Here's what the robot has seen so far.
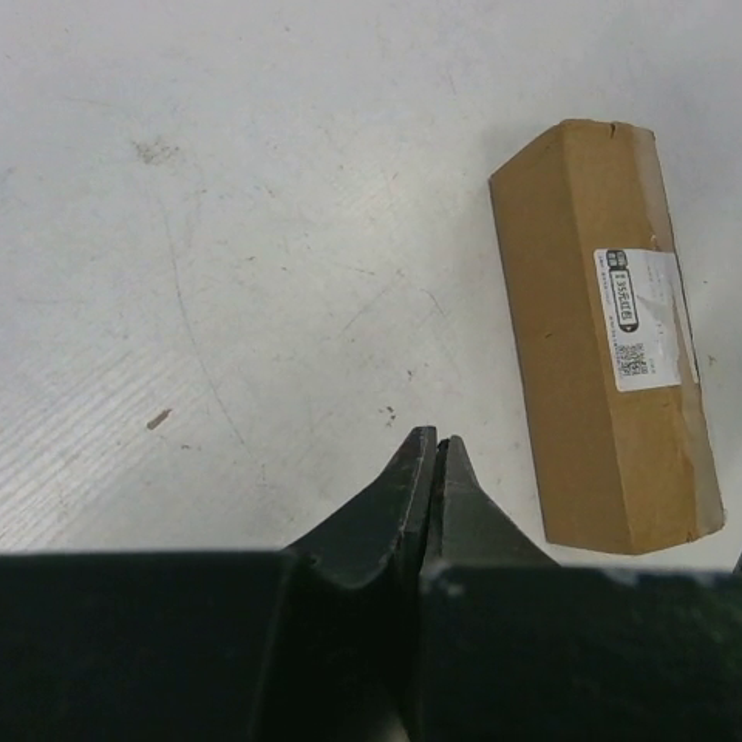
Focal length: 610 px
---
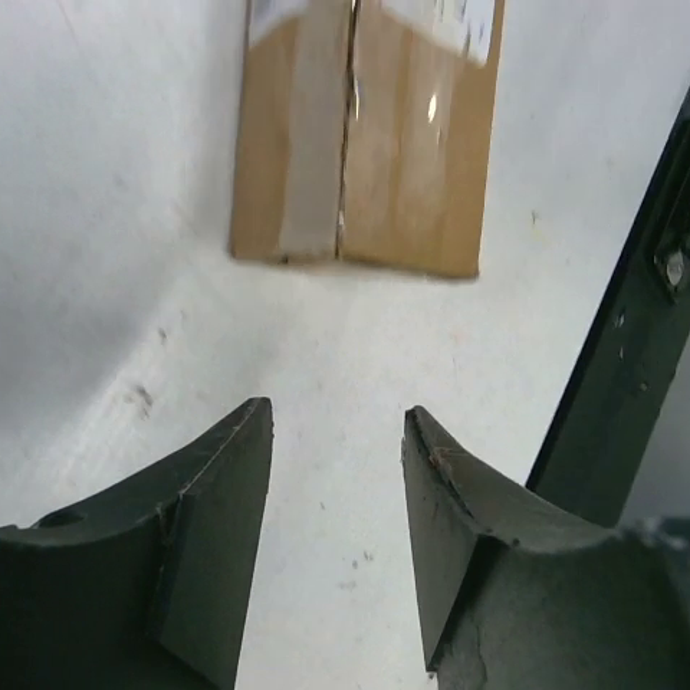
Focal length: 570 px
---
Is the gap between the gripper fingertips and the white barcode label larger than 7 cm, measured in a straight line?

Yes

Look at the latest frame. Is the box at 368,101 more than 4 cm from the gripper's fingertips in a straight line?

Yes

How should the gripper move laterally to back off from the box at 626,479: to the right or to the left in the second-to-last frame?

left

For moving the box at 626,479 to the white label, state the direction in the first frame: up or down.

up

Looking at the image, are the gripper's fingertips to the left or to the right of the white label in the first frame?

left

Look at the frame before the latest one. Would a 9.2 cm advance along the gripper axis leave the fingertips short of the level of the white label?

Yes

